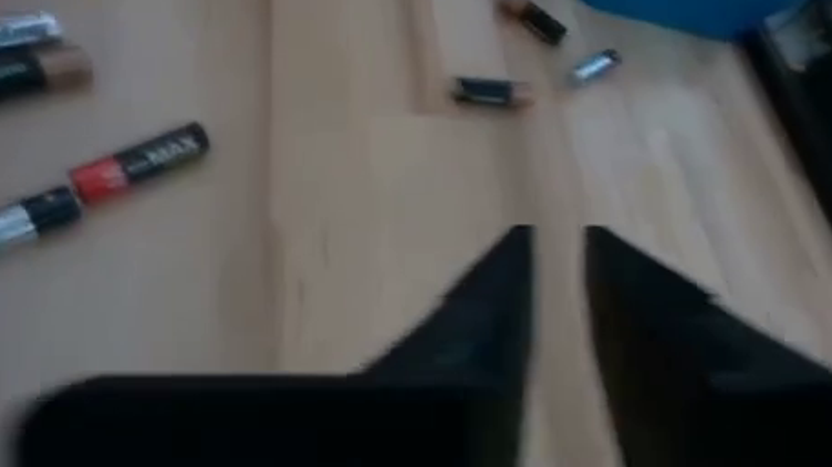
Does the red-ended battery at (104,177) lie on the left-hand or right-hand side of the gripper?
(A) right
(B) left
(B)
How far are the pincers' tips from the slim silver-and-black cylindrical battery at (8,227)?
(A) 0.197 m
(B) 0.398 m
(A)
In the direction the gripper is pointing, how far off is the red-ended battery at (104,177)?
(A) 0.070 m
(B) 0.104 m
(C) 0.152 m
(B)
